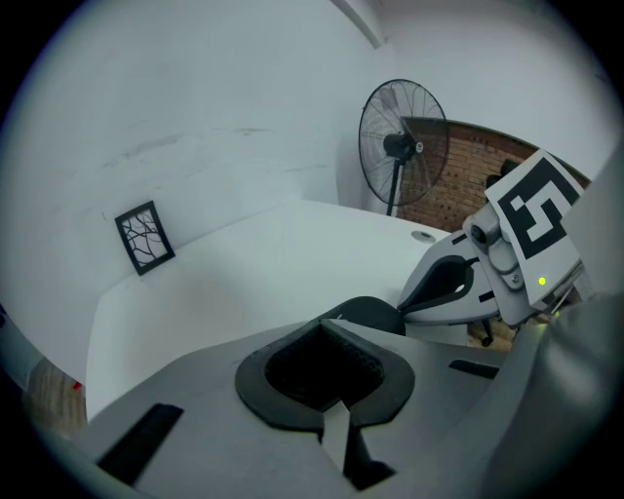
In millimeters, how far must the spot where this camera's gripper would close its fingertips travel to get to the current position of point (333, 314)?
22

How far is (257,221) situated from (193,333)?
1.154 ft

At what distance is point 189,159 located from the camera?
0.917 feet

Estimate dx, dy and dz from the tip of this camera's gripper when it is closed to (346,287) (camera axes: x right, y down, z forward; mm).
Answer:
(41, 7, 110)

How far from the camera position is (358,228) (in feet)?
1.24

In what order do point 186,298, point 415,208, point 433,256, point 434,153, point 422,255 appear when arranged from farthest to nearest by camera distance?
point 415,208, point 434,153, point 422,255, point 186,298, point 433,256

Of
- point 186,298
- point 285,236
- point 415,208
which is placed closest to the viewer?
point 186,298

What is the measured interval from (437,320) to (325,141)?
78.4 cm

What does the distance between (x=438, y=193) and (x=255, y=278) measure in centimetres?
176.1

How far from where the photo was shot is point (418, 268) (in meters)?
0.15

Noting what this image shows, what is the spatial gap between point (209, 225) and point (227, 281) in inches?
9.83

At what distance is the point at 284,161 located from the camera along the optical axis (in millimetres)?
505

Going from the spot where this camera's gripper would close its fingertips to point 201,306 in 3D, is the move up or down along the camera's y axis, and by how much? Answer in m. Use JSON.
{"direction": "down", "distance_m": 0.038}

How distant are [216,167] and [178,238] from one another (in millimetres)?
226

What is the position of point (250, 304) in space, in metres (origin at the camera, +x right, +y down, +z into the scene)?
(-0.095, 0.082, 0.198)

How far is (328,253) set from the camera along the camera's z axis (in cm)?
29.2

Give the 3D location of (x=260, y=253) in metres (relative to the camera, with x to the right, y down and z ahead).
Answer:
(-0.113, 0.011, 0.300)

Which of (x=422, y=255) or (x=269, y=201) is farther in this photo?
(x=269, y=201)

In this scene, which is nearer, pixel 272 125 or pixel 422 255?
pixel 422 255

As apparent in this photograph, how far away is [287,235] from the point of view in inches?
14.17

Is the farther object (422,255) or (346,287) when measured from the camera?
(422,255)

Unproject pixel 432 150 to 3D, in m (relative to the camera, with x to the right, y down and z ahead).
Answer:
(0.875, -0.733, 0.799)

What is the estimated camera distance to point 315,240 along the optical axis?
0.34 m

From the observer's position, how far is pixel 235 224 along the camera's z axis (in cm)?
42.9

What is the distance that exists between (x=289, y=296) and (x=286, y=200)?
46.0cm

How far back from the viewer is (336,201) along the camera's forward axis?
0.86m

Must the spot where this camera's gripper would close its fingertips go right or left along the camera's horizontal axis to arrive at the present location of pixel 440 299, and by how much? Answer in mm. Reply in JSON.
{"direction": "right", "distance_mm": 115}
